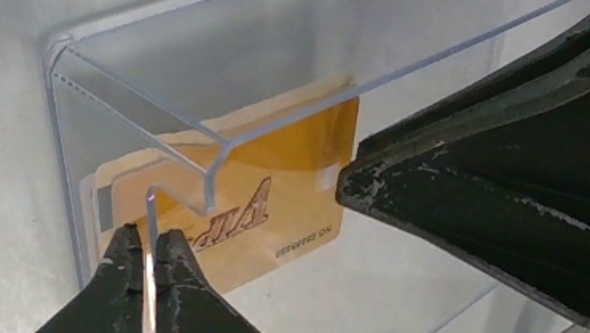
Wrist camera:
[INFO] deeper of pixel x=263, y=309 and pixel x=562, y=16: pixel x=562, y=16
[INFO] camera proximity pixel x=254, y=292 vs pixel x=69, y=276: pixel x=69, y=276
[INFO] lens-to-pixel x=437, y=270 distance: 35.1 centimeters
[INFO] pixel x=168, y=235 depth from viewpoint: 13.6 centimeters
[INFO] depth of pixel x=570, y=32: 19.5 centimeters
